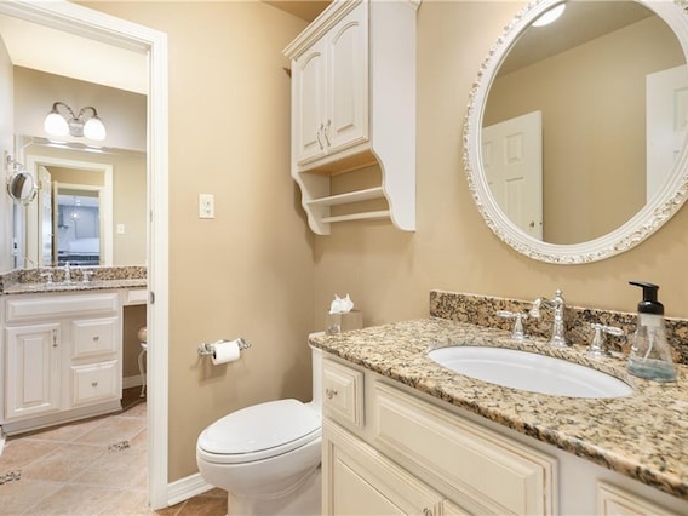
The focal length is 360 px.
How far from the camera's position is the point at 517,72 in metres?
1.15

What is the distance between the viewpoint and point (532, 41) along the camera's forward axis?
43.5 inches

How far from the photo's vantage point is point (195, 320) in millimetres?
1710

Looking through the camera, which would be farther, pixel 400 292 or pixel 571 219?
pixel 400 292

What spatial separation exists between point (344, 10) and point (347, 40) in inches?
4.4

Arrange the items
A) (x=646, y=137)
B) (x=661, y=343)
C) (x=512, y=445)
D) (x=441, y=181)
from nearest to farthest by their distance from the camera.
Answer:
(x=512, y=445) → (x=661, y=343) → (x=646, y=137) → (x=441, y=181)

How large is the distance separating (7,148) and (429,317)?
2.88 metres

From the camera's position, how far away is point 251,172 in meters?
1.87

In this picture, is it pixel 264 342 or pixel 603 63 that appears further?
pixel 264 342

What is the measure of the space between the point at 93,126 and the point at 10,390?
6.39ft

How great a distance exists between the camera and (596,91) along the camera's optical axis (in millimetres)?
975

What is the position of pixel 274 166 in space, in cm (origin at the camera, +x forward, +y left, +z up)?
(194, 38, 50)

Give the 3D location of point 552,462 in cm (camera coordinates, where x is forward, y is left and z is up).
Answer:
(54, -32, -31)

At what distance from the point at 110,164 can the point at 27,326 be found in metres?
1.45

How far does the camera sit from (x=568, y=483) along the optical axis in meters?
0.54

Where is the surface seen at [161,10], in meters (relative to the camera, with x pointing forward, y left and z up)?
(1.61, 0.83, 1.12)

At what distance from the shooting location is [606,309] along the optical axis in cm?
95

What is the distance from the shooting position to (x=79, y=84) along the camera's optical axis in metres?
2.81

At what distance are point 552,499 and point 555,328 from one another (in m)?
0.54

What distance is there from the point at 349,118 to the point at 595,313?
1087 mm

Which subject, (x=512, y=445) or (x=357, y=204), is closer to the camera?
(x=512, y=445)

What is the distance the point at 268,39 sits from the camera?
192 centimetres

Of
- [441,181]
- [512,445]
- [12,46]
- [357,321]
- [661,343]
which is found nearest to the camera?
[512,445]
